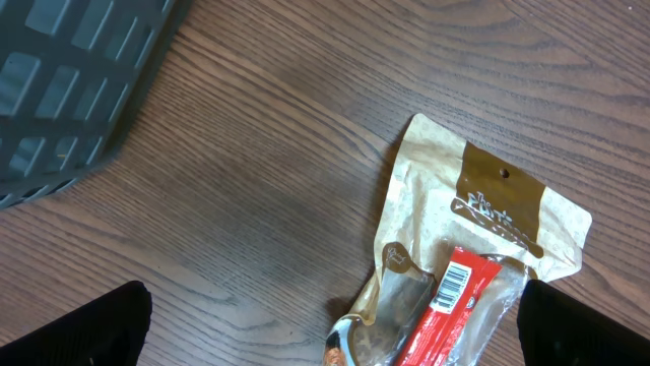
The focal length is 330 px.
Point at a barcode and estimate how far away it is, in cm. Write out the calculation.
Position in the image: (457, 275)
Edges: (440, 311), (462, 265)
Span in pixels = √((462 - 440)² + (311 - 265)²) = 51 px
True span ≈ 3.2 cm
Distance from the camera = focal length × true span / span in pixels = 330 × 3.2 / 51 = 20.7 cm
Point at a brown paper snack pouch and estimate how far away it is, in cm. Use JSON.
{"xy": [465, 202], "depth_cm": 21.2}
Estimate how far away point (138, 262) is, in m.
0.258
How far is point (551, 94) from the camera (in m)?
0.239
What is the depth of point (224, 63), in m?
0.241
